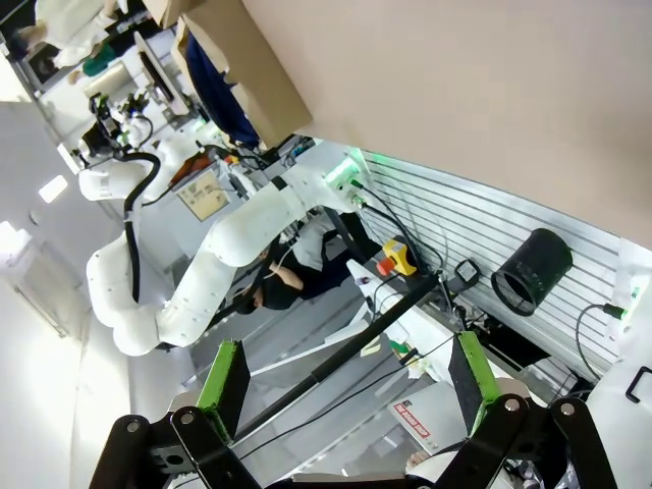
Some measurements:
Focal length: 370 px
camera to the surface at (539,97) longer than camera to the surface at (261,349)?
No
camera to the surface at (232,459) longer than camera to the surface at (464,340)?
No
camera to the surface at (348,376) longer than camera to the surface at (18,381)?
Yes
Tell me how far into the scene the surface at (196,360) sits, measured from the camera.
About 4.13m
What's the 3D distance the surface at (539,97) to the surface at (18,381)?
About 2.43m
